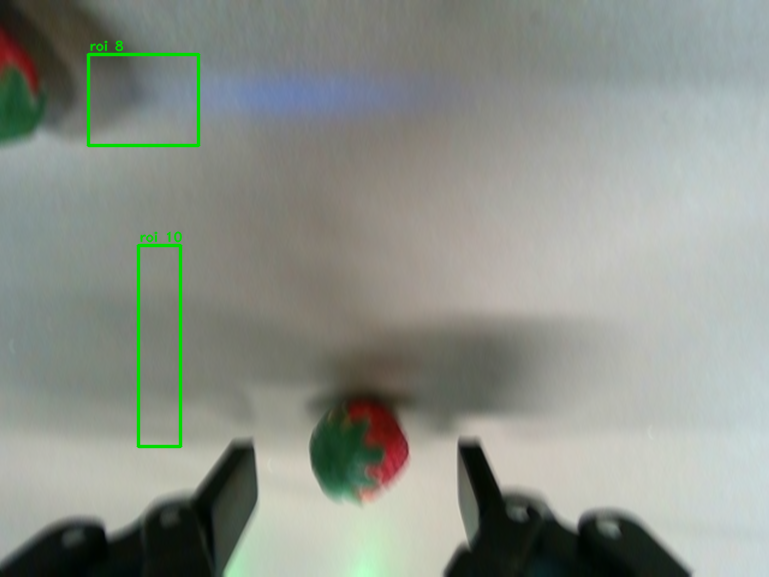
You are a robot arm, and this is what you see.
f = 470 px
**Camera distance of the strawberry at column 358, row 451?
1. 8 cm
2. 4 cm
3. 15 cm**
3.

